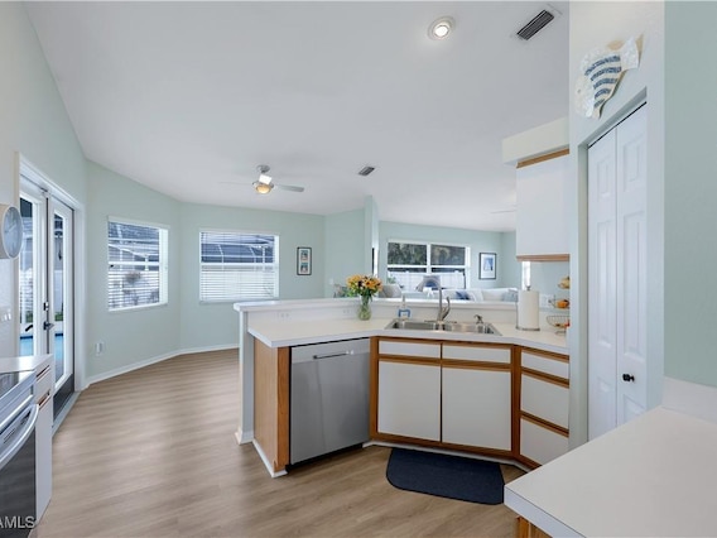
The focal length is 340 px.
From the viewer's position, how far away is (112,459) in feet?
7.60

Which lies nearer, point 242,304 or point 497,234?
point 242,304

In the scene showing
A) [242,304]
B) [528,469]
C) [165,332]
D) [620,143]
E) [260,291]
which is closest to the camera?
[620,143]

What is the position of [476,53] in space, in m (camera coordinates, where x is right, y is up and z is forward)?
(0.84, 1.53, 2.43)

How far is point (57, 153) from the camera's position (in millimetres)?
2811

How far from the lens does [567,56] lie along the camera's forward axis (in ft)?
7.97

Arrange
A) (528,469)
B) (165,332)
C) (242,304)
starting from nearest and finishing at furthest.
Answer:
(528,469) < (242,304) < (165,332)

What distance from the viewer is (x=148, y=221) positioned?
4.68m

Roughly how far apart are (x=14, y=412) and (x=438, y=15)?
9.51 feet

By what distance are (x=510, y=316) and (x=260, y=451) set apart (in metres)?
2.25

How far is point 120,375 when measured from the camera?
13.3 ft

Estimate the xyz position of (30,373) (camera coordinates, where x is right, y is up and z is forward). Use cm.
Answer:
(-142, -45, 143)

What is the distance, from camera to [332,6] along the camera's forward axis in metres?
2.01

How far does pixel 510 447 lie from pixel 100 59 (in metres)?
3.97

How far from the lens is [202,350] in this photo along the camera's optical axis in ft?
17.8

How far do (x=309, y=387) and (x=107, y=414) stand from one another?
2.14 metres

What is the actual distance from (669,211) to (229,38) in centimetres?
252

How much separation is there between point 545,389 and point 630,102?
159 centimetres

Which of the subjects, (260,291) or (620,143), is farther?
(260,291)

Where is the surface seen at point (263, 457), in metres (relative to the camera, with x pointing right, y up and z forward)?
(-0.67, -1.33, 2.36)

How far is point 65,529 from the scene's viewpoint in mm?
1692

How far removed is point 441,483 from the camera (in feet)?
6.96

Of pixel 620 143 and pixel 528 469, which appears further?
pixel 528 469
